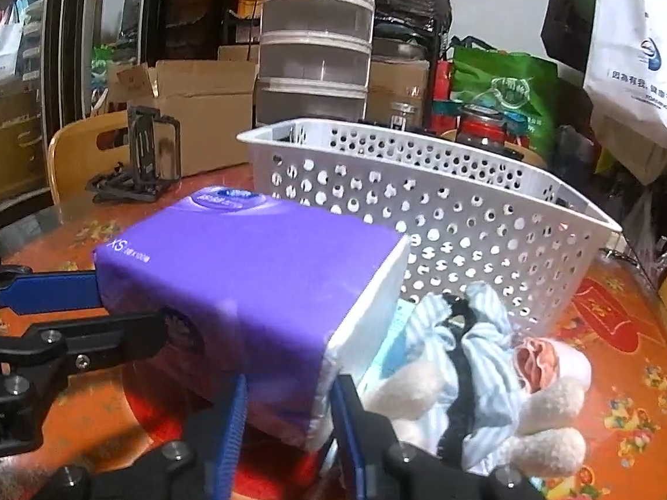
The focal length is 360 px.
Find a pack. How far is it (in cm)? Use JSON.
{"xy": [256, 291], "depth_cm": 11.5}
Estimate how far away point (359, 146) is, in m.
0.403
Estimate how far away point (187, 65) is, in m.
0.464
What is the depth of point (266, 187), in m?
0.268
